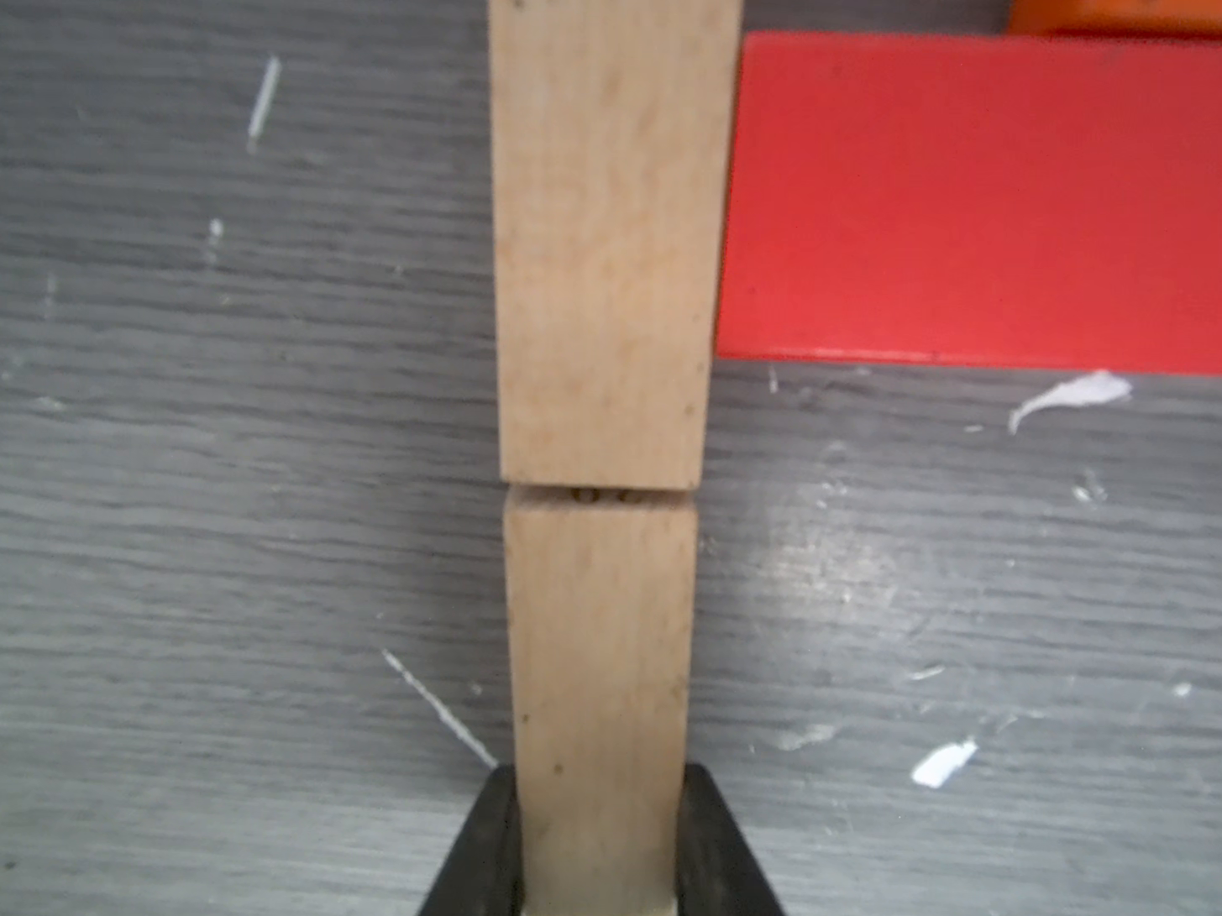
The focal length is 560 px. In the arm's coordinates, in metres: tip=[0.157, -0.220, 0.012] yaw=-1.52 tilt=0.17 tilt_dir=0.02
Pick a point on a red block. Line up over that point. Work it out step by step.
Red block: at (1051, 203)
Going straight down, the gripper lands at: (588, 801)
Gap right in the image ≈ 0.048 m
Gap up in the image ≈ 0.086 m
Image right, in the arm's axes = (cos(yaw), sin(yaw)) = (cos(-1.52), sin(-1.52)) = (0.051, -0.999)
Image up, in the arm's axes = (-sin(yaw), cos(yaw)) = (0.999, 0.051)
Move = gap right · image right + gap up · image up = 0.048 · (0.051, -0.999) + 0.086 · (0.999, 0.051) = (0.088, -0.044) m
Goal = tip + move = (0.157, -0.220) + (0.088, -0.044) = (0.245, -0.264) m
Distance to move = √(0.088² + (-0.044)²) = 0.098 m
Lined up to begin with (within 0.02 m)? 0.098 ≥ 0.02, so no
